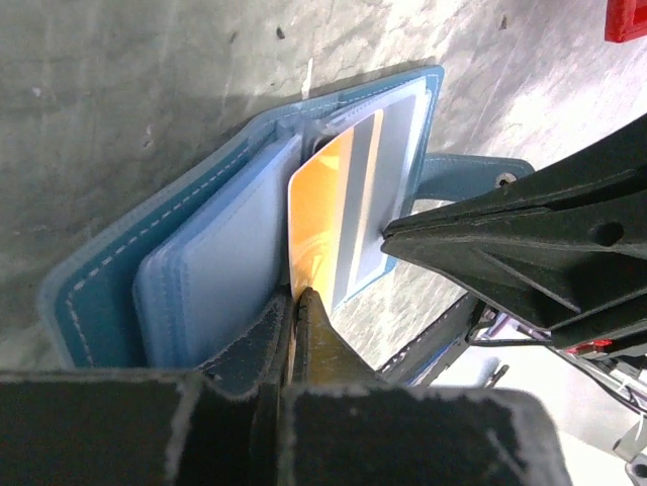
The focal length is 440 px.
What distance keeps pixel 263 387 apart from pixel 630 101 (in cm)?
61.9

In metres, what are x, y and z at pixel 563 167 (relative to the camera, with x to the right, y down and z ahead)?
(0.085, -0.027, 0.155)

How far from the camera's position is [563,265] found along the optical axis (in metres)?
0.165

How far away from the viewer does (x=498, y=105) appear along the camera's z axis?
0.235m

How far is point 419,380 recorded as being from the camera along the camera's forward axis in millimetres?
403

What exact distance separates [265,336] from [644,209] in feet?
0.391

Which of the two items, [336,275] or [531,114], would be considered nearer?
[336,275]

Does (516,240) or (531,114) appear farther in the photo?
(531,114)

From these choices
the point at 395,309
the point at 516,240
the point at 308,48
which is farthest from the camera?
the point at 395,309

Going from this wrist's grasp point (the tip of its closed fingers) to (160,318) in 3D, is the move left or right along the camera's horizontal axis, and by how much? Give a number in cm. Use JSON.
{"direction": "left", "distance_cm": 3.0}

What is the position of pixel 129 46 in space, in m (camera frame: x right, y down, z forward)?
(-0.038, -0.039, 0.085)

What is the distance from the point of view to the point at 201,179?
0.352 feet

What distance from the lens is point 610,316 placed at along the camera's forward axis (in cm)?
16.0

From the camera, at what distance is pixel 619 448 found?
820 millimetres

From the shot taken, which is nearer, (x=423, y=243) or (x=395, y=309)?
(x=423, y=243)

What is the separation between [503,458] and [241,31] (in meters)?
0.100

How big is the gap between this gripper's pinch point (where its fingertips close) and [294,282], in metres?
0.013

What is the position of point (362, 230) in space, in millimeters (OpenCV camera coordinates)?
(15, -5, 171)

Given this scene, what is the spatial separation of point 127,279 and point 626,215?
0.473ft

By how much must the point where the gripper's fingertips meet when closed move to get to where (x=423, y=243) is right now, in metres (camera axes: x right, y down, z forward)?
(0.047, -0.018, 0.024)

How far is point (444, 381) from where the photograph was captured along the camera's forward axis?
0.526 meters

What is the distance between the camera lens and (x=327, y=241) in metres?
0.150

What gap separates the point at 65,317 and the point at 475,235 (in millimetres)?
133

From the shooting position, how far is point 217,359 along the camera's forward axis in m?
0.085

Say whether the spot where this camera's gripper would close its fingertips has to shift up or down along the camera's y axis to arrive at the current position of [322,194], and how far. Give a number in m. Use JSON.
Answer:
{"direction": "up", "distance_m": 0.033}

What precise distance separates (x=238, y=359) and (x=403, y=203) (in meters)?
0.126

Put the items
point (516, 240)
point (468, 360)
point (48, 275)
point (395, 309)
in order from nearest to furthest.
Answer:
point (48, 275) < point (516, 240) < point (395, 309) < point (468, 360)
